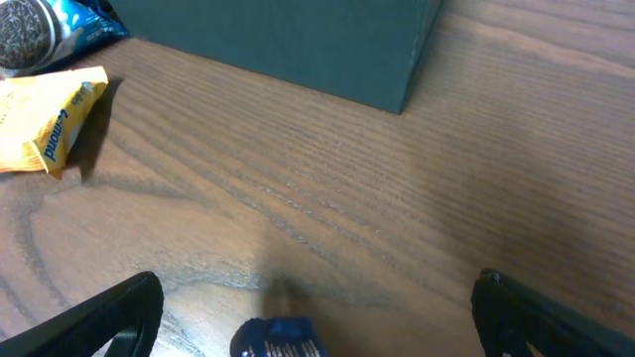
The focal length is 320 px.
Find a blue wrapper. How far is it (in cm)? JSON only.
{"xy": [281, 337], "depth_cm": 11.8}
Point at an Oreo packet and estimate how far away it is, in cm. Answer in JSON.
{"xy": [52, 29], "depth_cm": 20.1}
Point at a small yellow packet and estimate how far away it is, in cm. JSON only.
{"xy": [47, 100], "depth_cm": 17.6}
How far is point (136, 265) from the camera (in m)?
0.154
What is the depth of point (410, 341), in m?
0.133
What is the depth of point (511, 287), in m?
0.081
